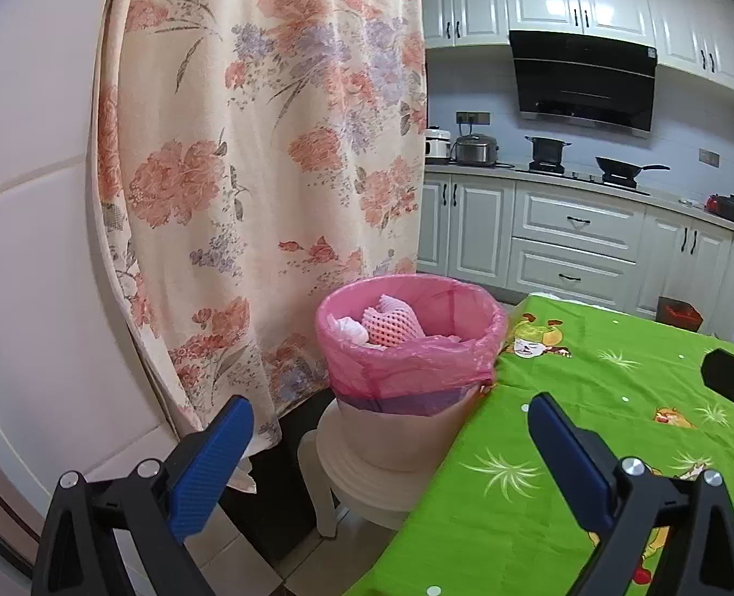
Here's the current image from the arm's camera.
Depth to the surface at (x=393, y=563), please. It's about 20.1 centimetres away.
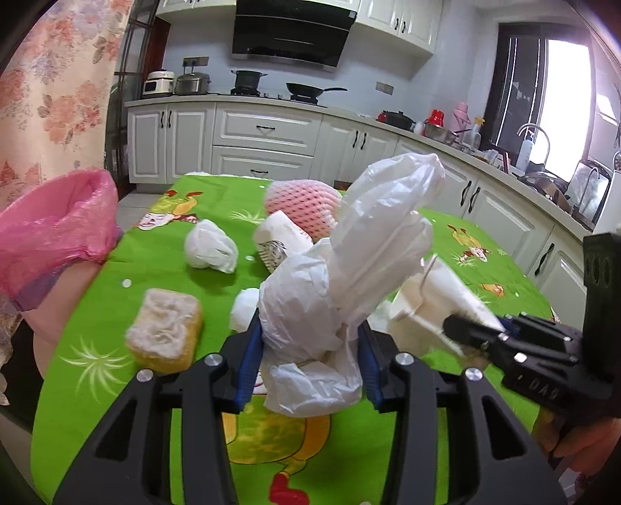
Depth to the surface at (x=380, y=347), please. It's about 8.5 centimetres away.
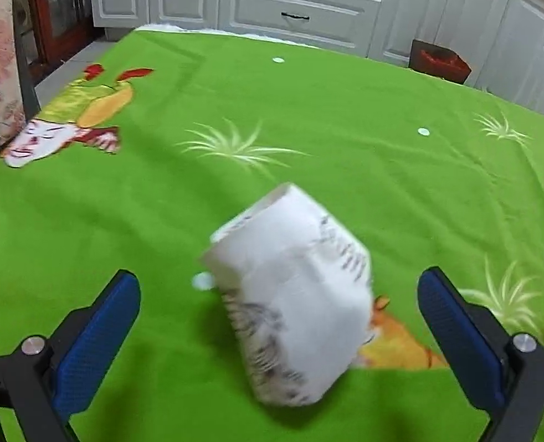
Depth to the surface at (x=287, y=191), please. It's about 11.8 centimetres away.
